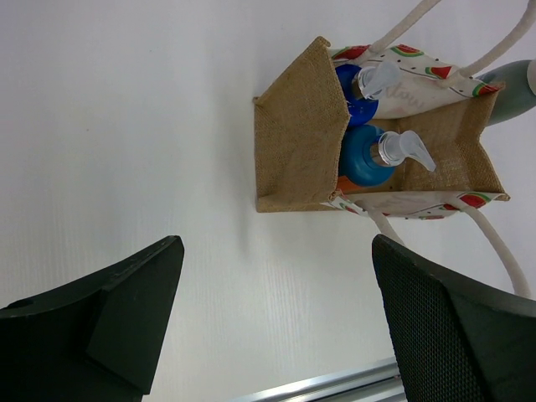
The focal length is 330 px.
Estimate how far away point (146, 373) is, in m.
0.11
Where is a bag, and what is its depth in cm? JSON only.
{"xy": [430, 84], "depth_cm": 33.6}
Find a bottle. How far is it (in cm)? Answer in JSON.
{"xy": [516, 100], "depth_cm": 38.0}
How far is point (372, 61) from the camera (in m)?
0.30
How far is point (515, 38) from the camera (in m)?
0.27
